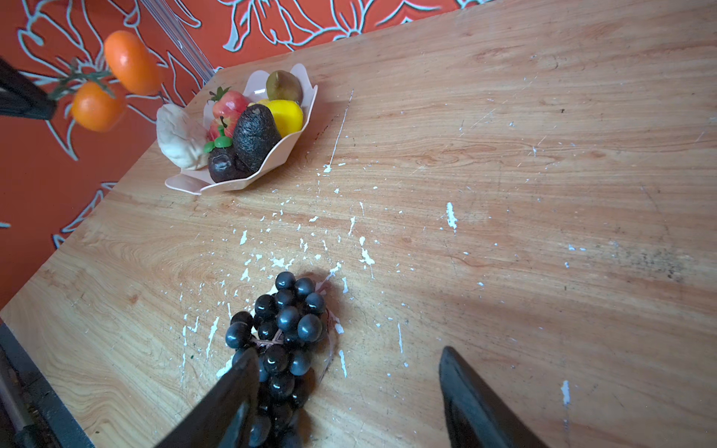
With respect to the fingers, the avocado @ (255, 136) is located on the left.
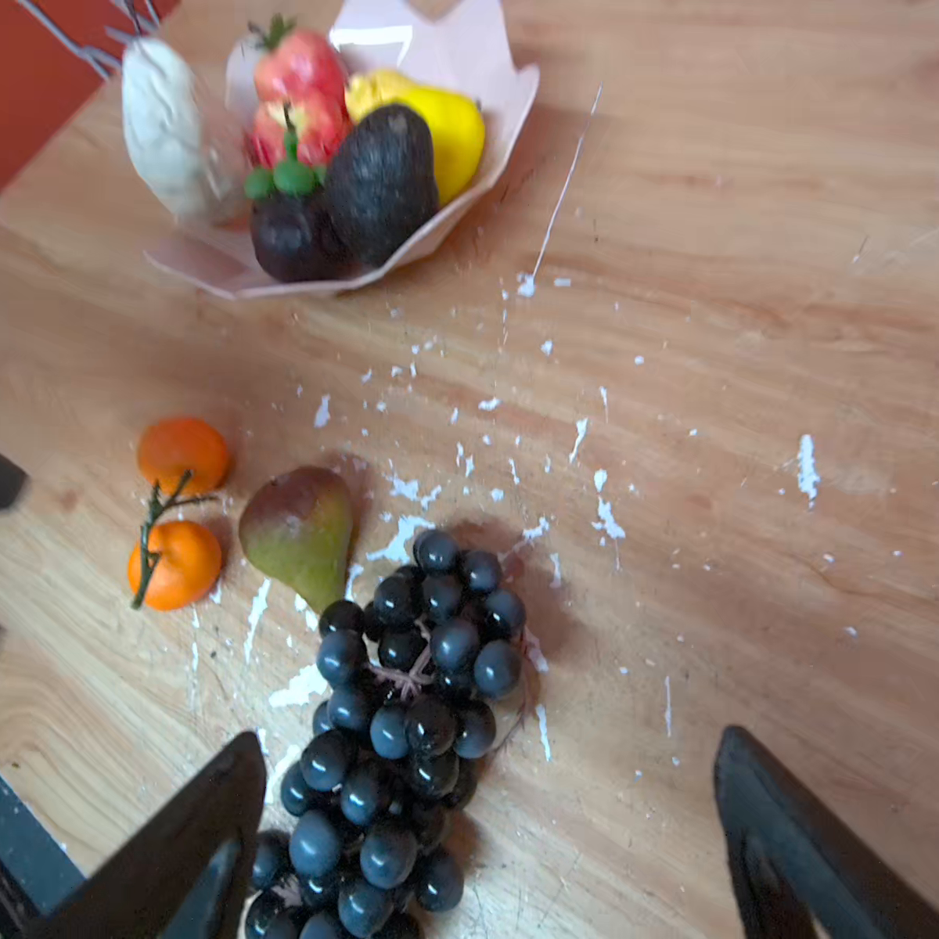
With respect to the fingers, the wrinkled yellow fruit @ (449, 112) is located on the left.
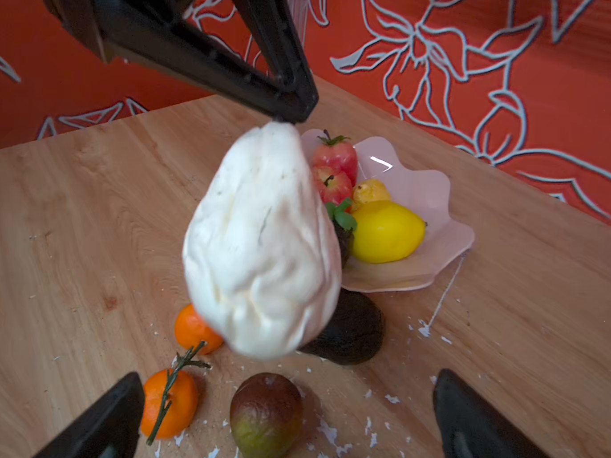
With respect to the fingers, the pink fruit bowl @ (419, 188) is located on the right.
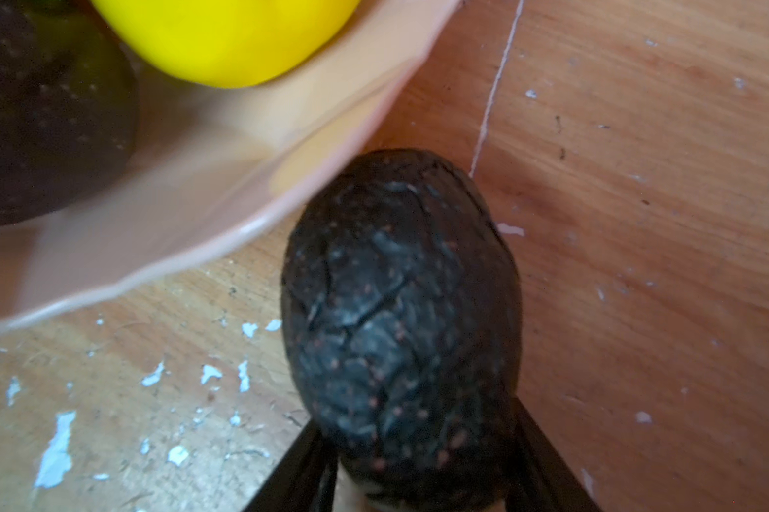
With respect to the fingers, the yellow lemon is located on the left.
